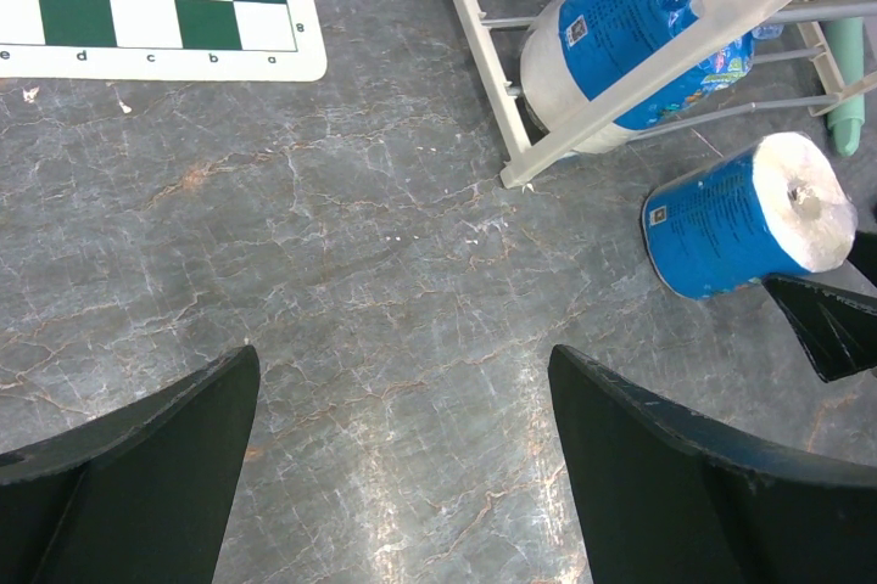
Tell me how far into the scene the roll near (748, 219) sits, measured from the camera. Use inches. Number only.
14.4
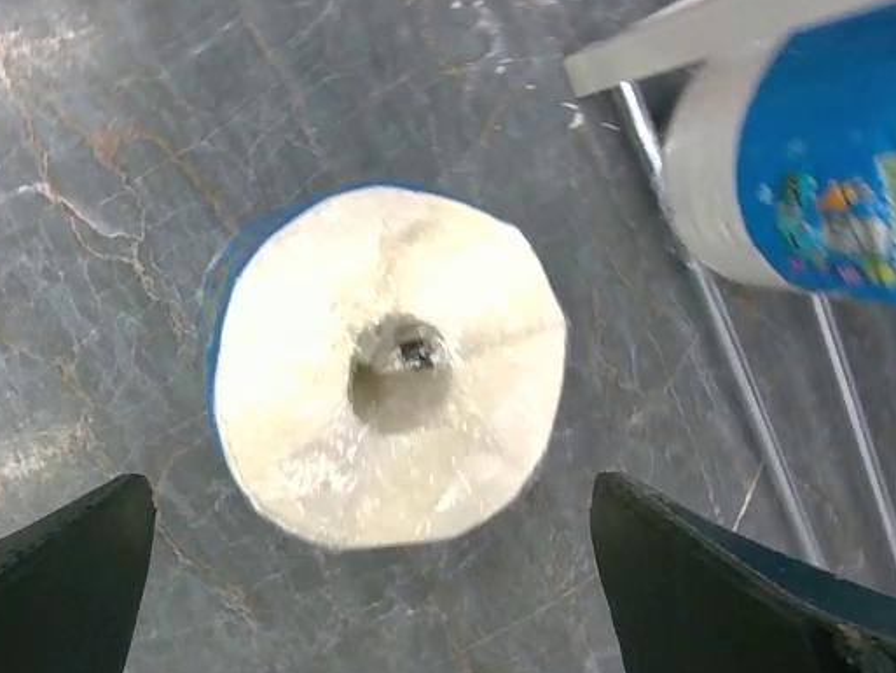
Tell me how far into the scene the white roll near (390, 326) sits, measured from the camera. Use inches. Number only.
8.6
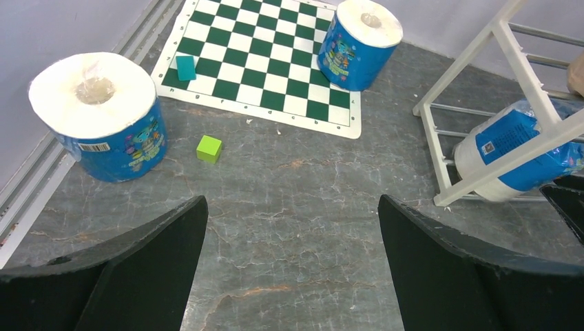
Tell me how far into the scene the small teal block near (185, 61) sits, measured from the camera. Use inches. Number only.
17.6
